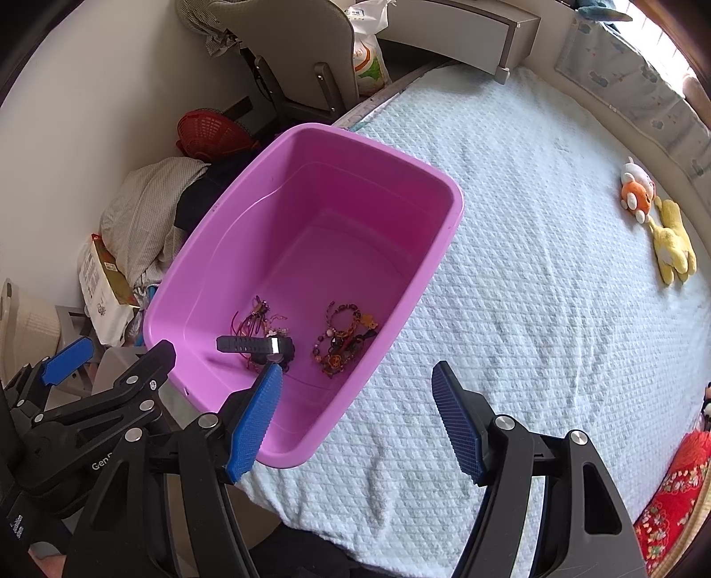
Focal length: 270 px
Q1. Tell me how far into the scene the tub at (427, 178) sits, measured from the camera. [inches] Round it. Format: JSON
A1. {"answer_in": 11}

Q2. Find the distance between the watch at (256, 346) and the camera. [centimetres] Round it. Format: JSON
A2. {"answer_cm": 34}

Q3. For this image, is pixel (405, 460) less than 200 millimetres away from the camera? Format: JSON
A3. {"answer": false}

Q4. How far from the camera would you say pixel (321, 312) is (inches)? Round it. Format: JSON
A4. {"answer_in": 17}

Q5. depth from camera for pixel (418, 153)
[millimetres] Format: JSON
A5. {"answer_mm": 492}

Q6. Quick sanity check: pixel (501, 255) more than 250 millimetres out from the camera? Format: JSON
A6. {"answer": true}

